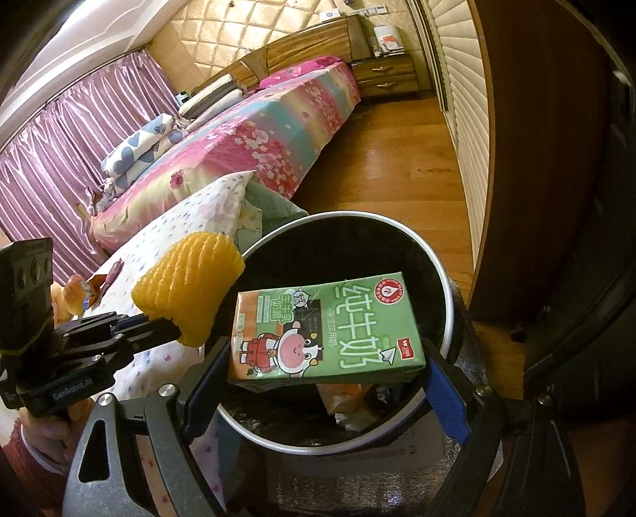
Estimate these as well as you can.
> Give the range difference of the spot at pixel (474, 117) relative to the carton at (326, 322). Roughly is fine. Say it as you would aloud.
Thirty-two centimetres.
> Give me the depth of the spot at pixel (163, 168). Roughly is fine. Say it as you would aloud.
Seventy-six centimetres.
> How far does the camera sit from the spot at pixel (320, 172)? Roughly is fine. Say it as you would aloud.
One hundred eighteen centimetres.
> what depth is the spot at pixel (186, 204) at
Roughly is fine. Say it as you would aloud.
Thirty-five centimetres.
> I'd like the distance from the camera to the spot at pixel (310, 255). Roughly is fine. Say it as you would aloud.
Twenty-four centimetres.
